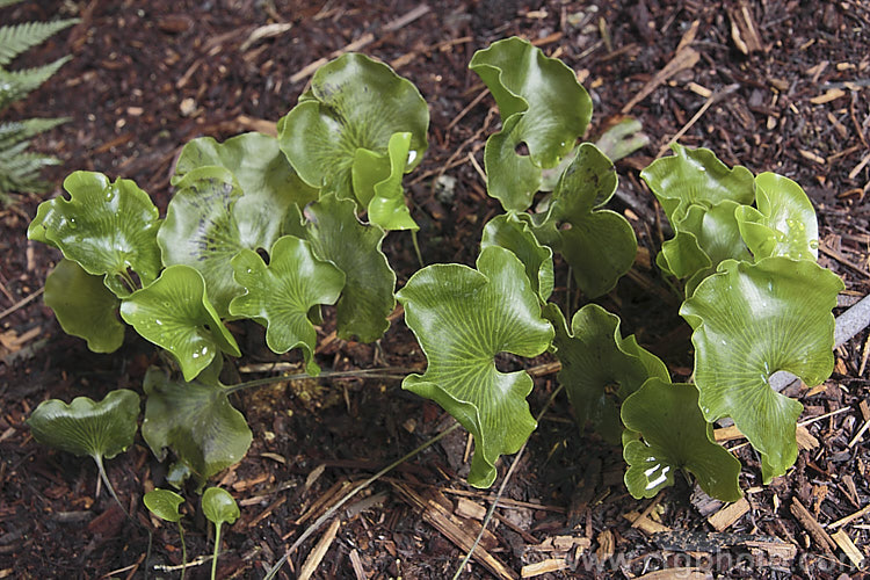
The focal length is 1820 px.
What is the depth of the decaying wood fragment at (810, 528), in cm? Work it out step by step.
Edge pixels: (791, 499), (835, 550)
Physical size: about 2.5 cm
Size in pixels = sqrt((835 - 791)^2 + (550 - 499)^2) = 67 px
Depth = focal length * physical size / size in pixels = 1820 * 2.5 / 67 = 67.9 cm
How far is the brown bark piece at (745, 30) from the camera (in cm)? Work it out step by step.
Edge pixels: (738, 0), (757, 51)
Physical size: about 2.3 cm
Size in pixels = sqrt((757 - 738)^2 + (51 - 0)^2) = 54 px
Depth = focal length * physical size / size in pixels = 1820 * 2.3 / 54 = 77.5 cm
